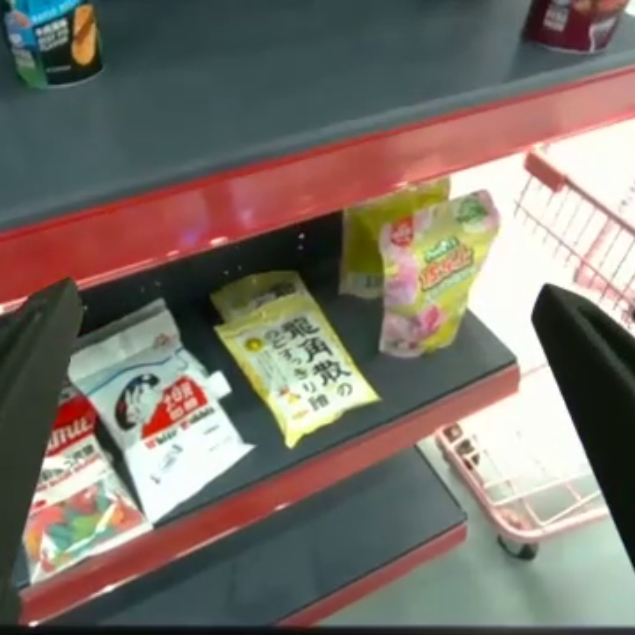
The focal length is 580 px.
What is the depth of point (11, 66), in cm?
43.1
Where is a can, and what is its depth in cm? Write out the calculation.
Location: (46, 60)
Edges: (9, 44), (99, 44)
Size in pixels = 99 - 9 = 90 px
Real size ≈ 5.8 cm
Distance = focal length * real size / size in pixels = 580 * 5.8 / 90 = 37.4 cm
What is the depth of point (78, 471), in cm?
61.8
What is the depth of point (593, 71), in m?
0.420
